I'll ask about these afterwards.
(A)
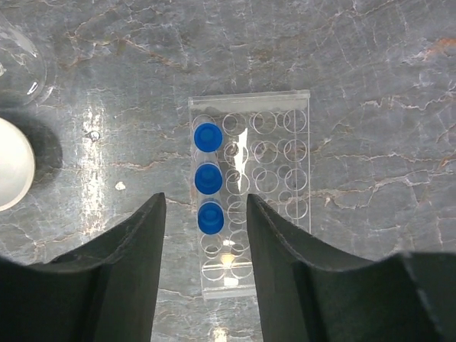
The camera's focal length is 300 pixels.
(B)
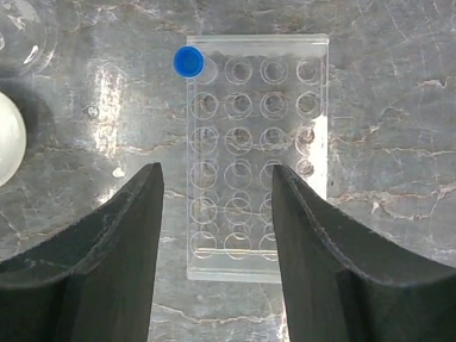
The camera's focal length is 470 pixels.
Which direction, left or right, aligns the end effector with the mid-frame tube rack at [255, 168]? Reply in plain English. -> Right, that's it.
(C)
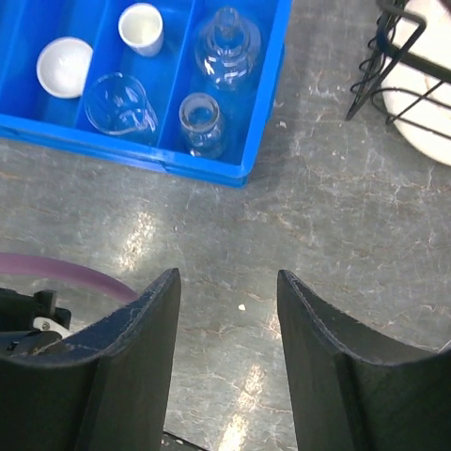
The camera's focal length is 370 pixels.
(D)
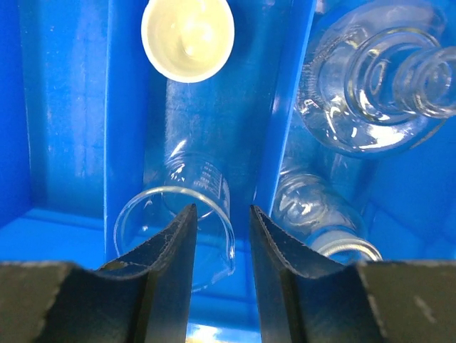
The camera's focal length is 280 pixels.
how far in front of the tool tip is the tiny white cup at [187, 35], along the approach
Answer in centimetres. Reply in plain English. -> 8.3 cm.
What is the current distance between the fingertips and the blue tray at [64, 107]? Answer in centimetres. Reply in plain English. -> 12.9 cm, roughly.
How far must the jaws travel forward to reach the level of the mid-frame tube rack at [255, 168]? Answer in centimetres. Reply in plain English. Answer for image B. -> The mid-frame tube rack at [255, 168]: 7.4 cm.
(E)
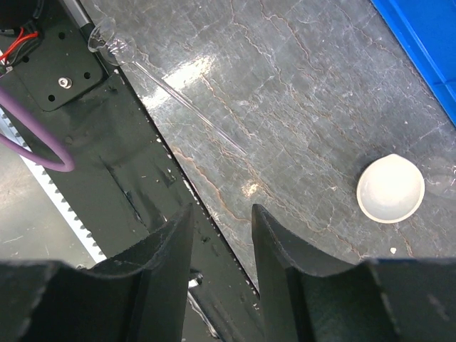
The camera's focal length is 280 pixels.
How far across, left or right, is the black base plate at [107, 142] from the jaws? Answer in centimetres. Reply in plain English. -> Approximately 11.4 cm left.
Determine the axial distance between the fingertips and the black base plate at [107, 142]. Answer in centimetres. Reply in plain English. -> Roughly 11.8 cm ahead of the tips.
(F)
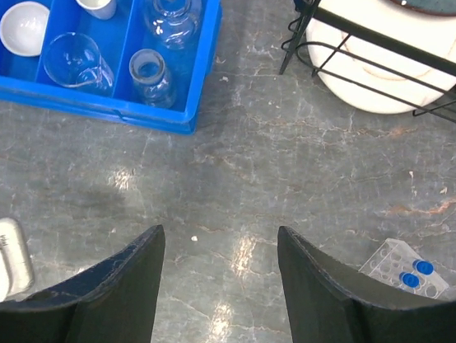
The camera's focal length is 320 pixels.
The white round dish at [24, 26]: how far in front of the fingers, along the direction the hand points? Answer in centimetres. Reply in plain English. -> Around 30.7 cm forward.
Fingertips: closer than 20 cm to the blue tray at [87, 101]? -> no
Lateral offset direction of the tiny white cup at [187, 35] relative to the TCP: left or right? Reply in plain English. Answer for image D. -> left
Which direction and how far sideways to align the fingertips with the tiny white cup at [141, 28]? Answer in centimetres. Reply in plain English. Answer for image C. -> Looks like 9.2 cm left.
